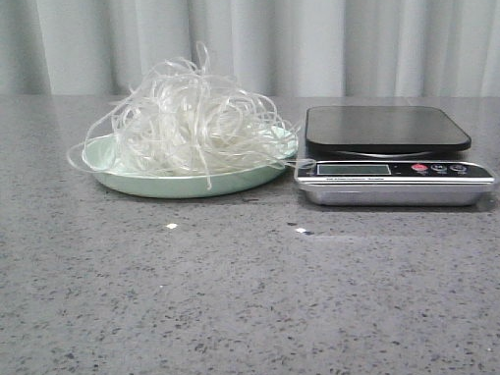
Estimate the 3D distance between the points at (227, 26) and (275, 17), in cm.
7.9
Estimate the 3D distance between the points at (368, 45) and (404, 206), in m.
0.551
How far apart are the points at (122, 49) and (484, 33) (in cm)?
59.6
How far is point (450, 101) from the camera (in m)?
0.819
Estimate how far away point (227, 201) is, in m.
0.365
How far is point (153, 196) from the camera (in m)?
0.356
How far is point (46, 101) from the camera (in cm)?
85.5
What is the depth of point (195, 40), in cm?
79.5
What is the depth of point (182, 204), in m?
0.357
